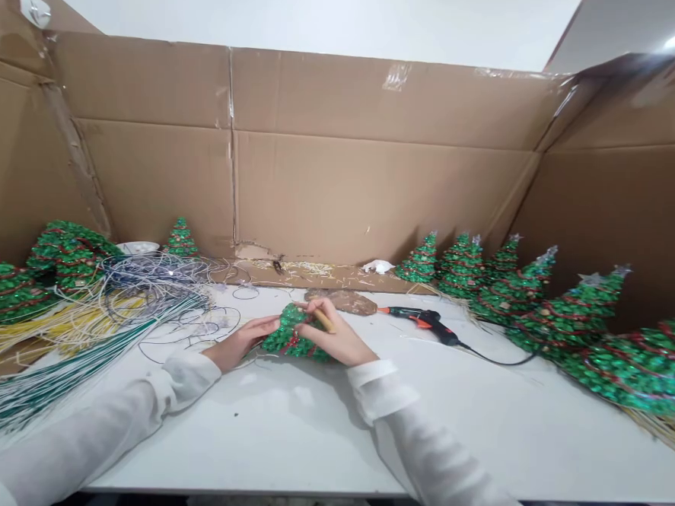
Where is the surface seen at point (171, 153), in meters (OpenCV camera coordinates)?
(-0.395, -0.319, 0.511)

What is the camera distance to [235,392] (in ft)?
0.941

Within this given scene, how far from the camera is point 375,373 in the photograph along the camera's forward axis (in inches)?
10.81

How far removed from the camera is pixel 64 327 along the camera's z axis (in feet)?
0.959

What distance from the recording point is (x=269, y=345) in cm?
32.2

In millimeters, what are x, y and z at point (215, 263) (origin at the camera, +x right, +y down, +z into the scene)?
(-351, 40, 633)

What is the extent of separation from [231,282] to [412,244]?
54.5 centimetres

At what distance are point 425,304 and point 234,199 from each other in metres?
0.586

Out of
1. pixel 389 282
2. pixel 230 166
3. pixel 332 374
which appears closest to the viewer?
pixel 332 374

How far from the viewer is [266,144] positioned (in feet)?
1.804

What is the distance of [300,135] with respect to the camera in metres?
0.557

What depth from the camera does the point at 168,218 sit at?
592 millimetres

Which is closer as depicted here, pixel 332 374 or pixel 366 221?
pixel 332 374

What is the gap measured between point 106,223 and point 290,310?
63.5cm

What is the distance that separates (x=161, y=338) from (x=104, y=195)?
0.532 m

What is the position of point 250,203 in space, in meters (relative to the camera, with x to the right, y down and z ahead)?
(-0.235, -0.179, 0.617)

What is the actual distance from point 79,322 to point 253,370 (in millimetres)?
299

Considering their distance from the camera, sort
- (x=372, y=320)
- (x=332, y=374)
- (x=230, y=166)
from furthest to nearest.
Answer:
1. (x=230, y=166)
2. (x=372, y=320)
3. (x=332, y=374)

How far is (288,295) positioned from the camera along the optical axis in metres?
0.547

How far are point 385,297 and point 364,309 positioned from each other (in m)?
0.091

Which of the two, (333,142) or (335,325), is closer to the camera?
(335,325)

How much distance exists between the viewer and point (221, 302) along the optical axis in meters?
0.472

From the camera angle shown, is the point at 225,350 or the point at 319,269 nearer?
the point at 225,350
